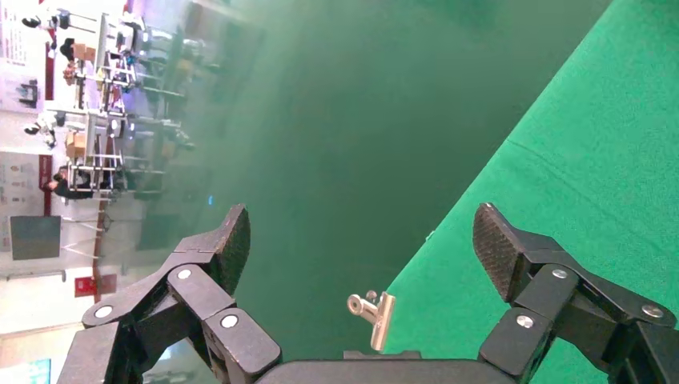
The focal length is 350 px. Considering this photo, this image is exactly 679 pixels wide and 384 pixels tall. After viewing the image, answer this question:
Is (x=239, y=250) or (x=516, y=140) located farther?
(x=516, y=140)

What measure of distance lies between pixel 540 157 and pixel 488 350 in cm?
26.8

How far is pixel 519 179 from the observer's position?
30.8 centimetres

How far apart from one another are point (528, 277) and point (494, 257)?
2.3cm

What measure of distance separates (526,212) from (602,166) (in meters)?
0.07

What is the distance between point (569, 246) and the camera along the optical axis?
279mm

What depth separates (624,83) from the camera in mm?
251

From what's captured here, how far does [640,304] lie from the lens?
93 millimetres

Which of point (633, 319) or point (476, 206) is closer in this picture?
point (633, 319)

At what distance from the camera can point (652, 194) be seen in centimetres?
24.1

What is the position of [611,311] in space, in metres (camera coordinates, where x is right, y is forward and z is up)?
(0.074, 0.094, -0.032)

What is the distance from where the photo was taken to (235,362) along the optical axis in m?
0.07

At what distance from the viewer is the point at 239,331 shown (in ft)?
0.27

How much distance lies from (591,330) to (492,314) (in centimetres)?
25.2

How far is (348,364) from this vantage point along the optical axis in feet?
0.23

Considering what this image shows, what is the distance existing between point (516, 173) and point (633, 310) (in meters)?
0.24

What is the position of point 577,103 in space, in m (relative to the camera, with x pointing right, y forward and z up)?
(0.188, 0.273, 0.074)

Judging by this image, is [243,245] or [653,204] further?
[653,204]

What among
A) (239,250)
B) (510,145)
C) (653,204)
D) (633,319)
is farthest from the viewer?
(510,145)

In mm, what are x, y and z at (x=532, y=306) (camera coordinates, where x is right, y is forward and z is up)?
(50, 90, -28)

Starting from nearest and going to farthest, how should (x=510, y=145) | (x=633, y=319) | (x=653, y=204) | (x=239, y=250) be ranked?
(x=633, y=319) → (x=239, y=250) → (x=653, y=204) → (x=510, y=145)

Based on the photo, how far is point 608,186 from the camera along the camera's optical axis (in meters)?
0.26

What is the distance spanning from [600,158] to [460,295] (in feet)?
0.58
